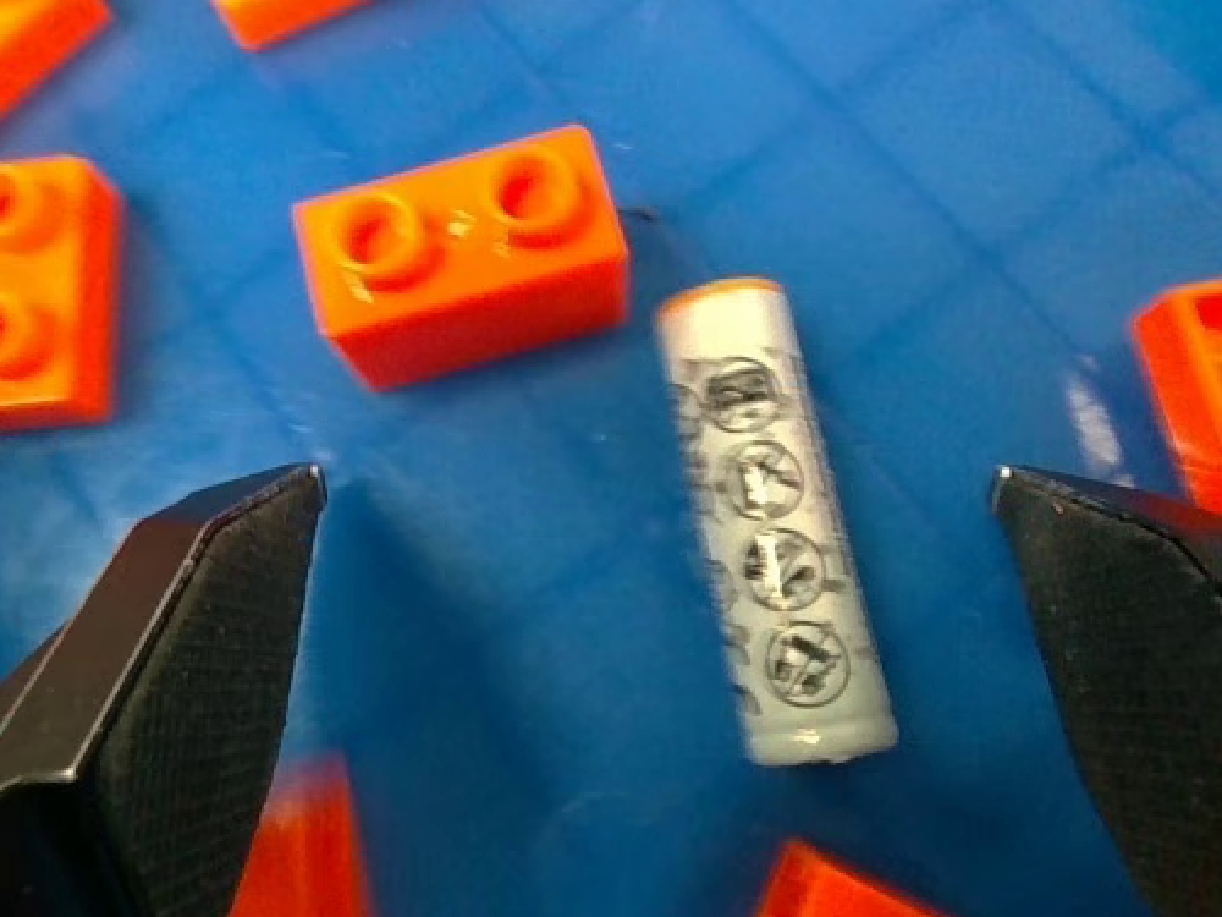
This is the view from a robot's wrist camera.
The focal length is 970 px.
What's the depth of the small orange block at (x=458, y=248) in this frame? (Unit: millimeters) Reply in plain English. The small orange block at (x=458, y=248) appears at a camera distance of 101 millimeters.
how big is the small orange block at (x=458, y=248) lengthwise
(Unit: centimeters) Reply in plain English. Measured along its longest side, the small orange block at (x=458, y=248) is about 3.3 centimeters.
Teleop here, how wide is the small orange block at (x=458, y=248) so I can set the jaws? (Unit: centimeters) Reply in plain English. The small orange block at (x=458, y=248) has a width of 2.3 centimeters.
